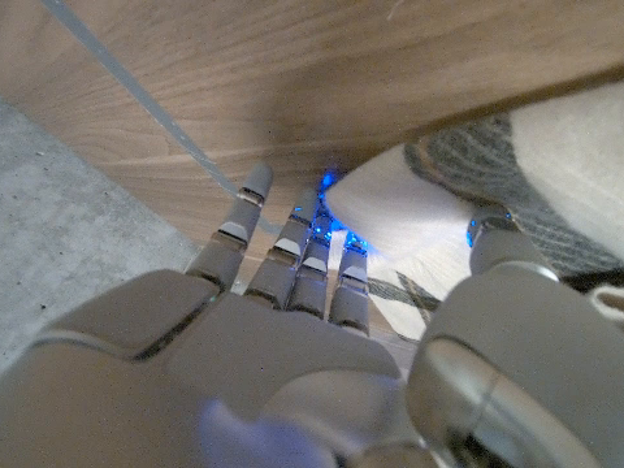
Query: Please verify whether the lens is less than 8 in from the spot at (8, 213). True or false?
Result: False
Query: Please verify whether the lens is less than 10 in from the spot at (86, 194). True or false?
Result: False
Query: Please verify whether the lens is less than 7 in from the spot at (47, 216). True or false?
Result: False
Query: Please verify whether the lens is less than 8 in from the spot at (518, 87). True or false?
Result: True
